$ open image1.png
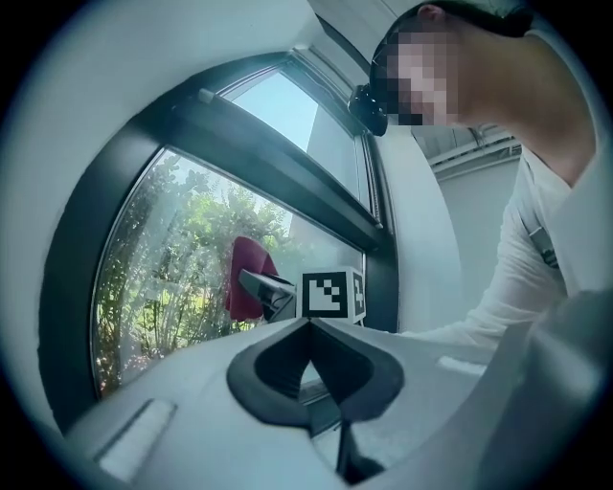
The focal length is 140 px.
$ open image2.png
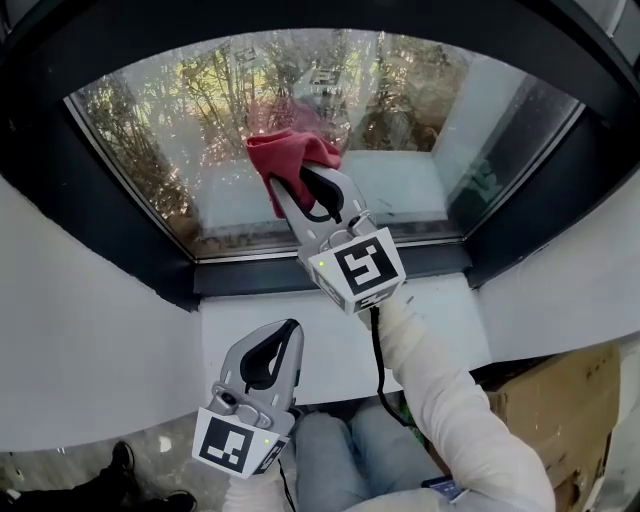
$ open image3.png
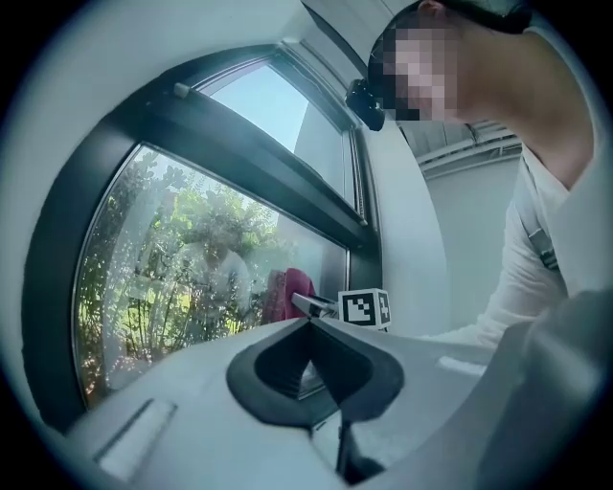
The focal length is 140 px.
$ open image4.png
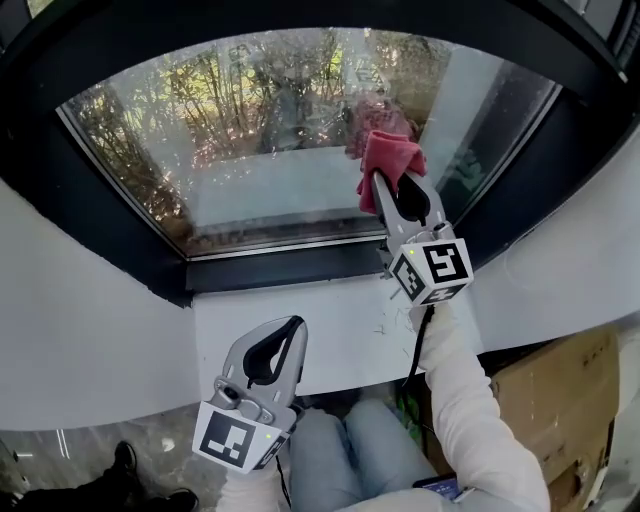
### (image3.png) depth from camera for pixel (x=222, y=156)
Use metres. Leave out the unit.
0.232

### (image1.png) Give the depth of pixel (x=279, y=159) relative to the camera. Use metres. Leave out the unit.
0.285

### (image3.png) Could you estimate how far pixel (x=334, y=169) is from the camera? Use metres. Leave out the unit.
0.706

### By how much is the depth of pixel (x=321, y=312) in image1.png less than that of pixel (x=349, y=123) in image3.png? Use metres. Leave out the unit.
0.633

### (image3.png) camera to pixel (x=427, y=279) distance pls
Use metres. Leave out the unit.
0.387

